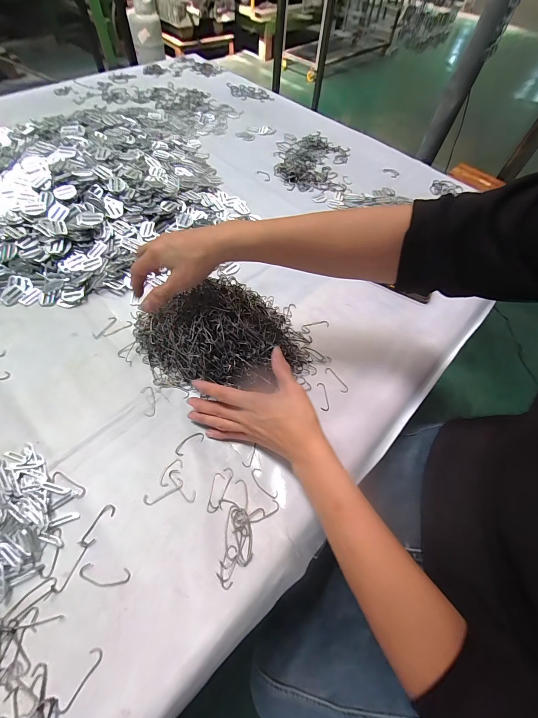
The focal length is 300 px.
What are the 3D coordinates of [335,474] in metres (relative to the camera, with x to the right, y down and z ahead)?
(0.062, 0.109, 0.278)

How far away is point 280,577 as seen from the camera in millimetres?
307

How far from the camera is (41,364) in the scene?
0.396 m

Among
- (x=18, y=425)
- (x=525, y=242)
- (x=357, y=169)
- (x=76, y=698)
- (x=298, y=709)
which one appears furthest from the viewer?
(x=357, y=169)

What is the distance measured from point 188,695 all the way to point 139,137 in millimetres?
896

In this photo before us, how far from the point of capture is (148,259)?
333mm

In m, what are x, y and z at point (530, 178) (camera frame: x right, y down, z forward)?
(0.195, -0.134, 0.220)

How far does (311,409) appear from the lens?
31.7cm

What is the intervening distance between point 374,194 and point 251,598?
29.18 inches

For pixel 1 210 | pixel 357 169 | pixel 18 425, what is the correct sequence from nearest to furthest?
pixel 18 425
pixel 1 210
pixel 357 169

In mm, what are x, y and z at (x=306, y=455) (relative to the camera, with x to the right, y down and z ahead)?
(37, 97, 296)

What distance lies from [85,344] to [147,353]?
93 mm

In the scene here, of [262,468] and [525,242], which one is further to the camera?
[262,468]

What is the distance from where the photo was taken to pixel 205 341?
0.359 metres

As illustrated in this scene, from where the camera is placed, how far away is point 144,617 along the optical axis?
10.79 inches

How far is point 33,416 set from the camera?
362 millimetres

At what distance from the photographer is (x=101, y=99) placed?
80.3 cm

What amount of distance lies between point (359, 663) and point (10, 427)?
503mm

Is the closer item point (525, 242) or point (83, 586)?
point (525, 242)

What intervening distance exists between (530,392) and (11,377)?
1.543 m

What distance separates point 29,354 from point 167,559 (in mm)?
325

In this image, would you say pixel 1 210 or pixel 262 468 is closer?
pixel 262 468

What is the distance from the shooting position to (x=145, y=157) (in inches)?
23.59
